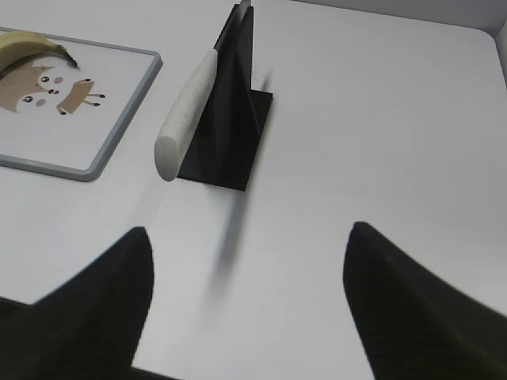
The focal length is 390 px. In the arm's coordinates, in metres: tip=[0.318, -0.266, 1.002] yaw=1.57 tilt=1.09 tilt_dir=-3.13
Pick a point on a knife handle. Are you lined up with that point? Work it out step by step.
Knife handle: at (184, 116)
Spot straight below the gripper: below the image
Gap right in the image ≈ -0.047 m
Gap up in the image ≈ 0.149 m
Image right, in the arm's axes = (cos(yaw), sin(yaw)) = (cos(1.57), sin(1.57)) = (0.001, 1.000)
Image up, in the arm's axes = (-sin(yaw), cos(yaw)) = (-1.000, 0.001)
Move = gap right × image right + gap up × image up = -0.047 × (0.001, 1.000) + 0.149 × (-1.000, 0.001) = (-0.149, -0.047) m
New position = tip + move = (0.318, -0.266) + (-0.149, -0.047) = (0.169, -0.313) m
Distance to move = √((-0.149)² + (-0.047)²) = 0.156 m
Lined up (within 0.02 m)? 0.156 ≥ 0.02, so no
